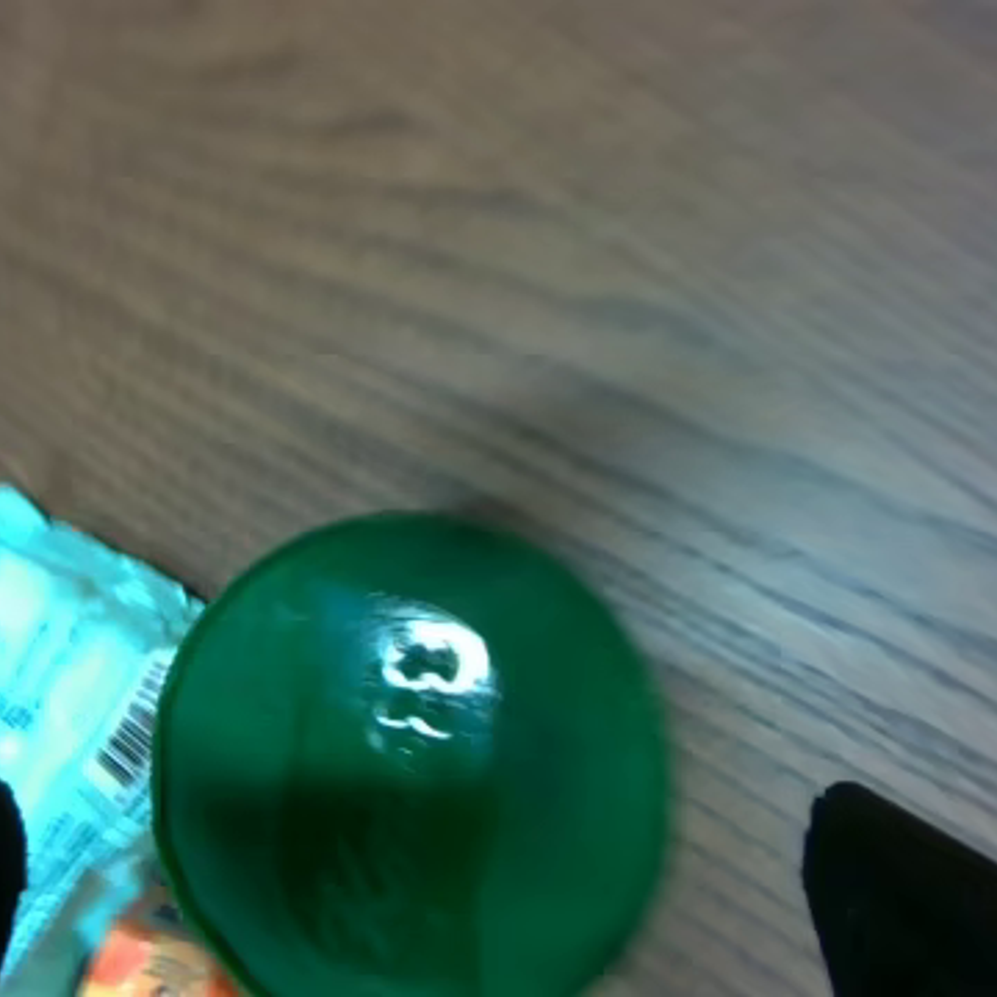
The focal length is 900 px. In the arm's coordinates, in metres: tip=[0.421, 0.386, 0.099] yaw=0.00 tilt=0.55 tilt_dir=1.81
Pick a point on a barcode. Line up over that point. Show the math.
Barcode: at (123, 760)
Where the gripper would land: (430, 801)
Error right in the picture ≈ -0.070 m
Error up in the picture ≈ -0.010 m, after correcting for the viewing angle (in raw pixels, the point is above the landing spot)
Picture right, in the arm's axes = (cos(yaw), sin(yaw)) = (cos(0.00), sin(0.00)) = (1.000, 0.000)
Picture up, in the arm's axes = (-sin(yaw), cos(yaw)) = (0.000, 1.000)
Move = error right × picture right + error up × picture up = -0.070 × (1.000, 0.000) + (-0.010) × (0.000, 1.000) = (-0.070, -0.010) m
New position = tip + move = (0.421, 0.386) + (-0.070, -0.010) = (0.351, 0.376) m
Distance to move = √((-0.070)² + (-0.010)²) = 0.071 m
Lined up before moving (within 0.02 m)? 0.071 ≥ 0.02, so no
